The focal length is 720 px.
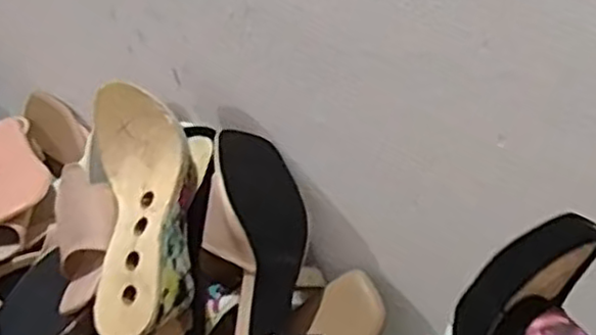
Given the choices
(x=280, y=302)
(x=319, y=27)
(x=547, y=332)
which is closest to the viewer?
(x=547, y=332)

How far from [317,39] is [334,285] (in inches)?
9.26

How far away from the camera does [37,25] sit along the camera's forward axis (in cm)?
92.5

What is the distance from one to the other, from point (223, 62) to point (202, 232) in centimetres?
16.2

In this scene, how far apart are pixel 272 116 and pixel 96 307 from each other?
0.765 feet

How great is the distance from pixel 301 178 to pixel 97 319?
0.222 m

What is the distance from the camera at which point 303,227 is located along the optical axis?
653mm

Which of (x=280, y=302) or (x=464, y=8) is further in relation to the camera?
(x=280, y=302)

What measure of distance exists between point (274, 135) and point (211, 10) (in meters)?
0.129

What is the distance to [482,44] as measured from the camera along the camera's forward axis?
1.592 ft

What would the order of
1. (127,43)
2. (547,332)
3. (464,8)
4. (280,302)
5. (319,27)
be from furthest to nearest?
(127,43), (280,302), (319,27), (464,8), (547,332)

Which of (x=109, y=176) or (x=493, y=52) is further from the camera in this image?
(x=109, y=176)

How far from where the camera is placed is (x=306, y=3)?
0.573 meters

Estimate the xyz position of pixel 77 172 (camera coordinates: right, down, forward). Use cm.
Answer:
(-19.2, 0.4, 61.8)

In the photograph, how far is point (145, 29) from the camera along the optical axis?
0.734 metres

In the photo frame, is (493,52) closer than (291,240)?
Yes

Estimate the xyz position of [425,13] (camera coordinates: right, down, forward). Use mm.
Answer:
(90, -108, 505)

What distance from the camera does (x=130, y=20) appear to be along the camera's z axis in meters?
0.741

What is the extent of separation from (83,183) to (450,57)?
12.97 inches

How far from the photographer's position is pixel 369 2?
53.1 centimetres

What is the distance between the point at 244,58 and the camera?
657 millimetres

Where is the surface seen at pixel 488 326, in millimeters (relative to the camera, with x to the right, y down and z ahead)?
(108, 90, 412)

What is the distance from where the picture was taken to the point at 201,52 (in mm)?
684
